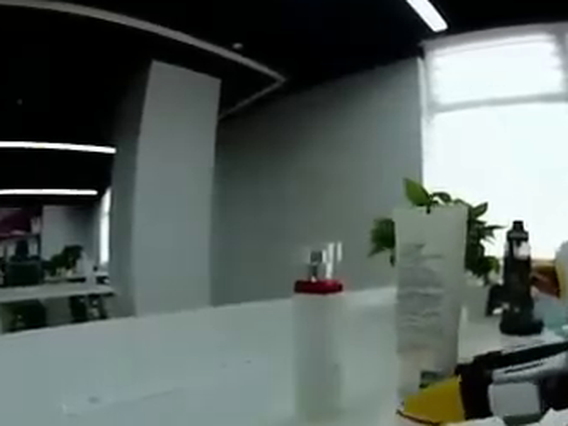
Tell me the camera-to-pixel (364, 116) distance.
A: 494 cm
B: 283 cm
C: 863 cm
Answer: B
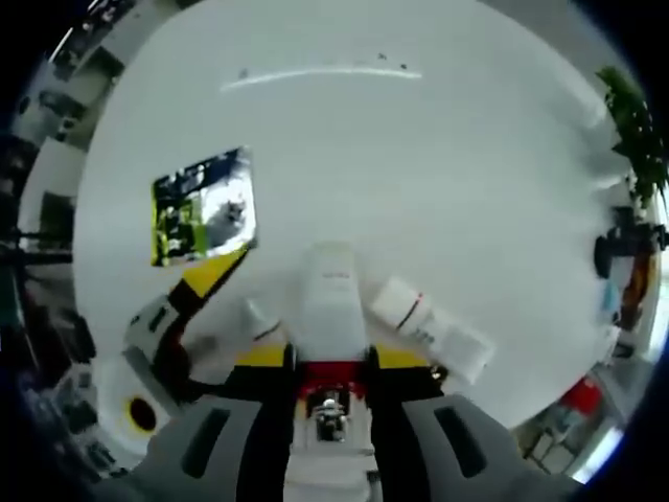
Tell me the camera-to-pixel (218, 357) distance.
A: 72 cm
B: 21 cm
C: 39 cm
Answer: B
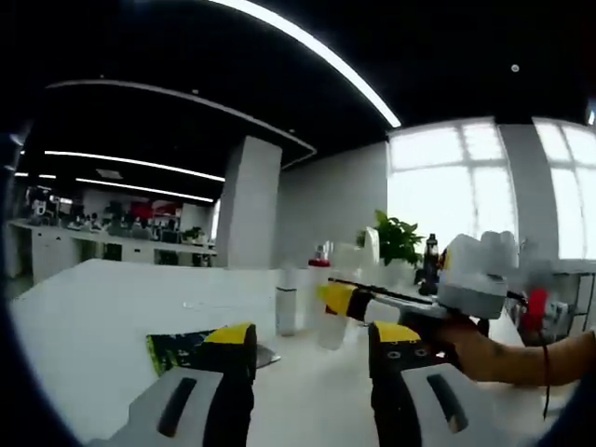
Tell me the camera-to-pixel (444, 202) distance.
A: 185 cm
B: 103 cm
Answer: A
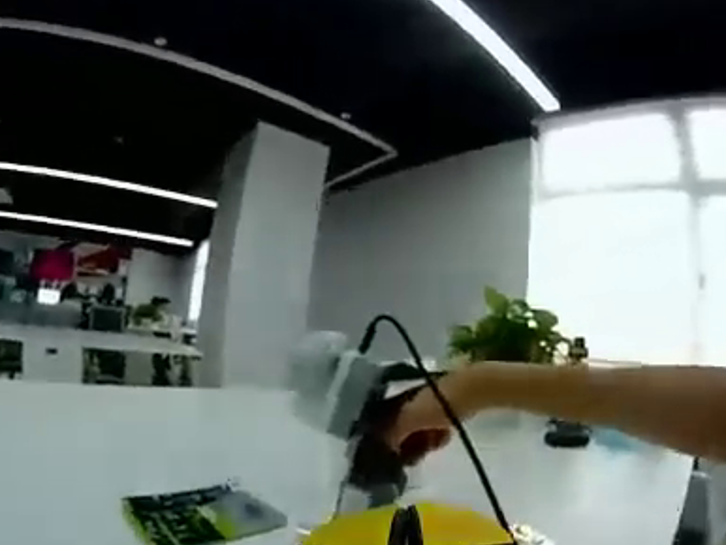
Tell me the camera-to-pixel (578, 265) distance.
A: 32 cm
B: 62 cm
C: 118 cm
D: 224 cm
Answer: D
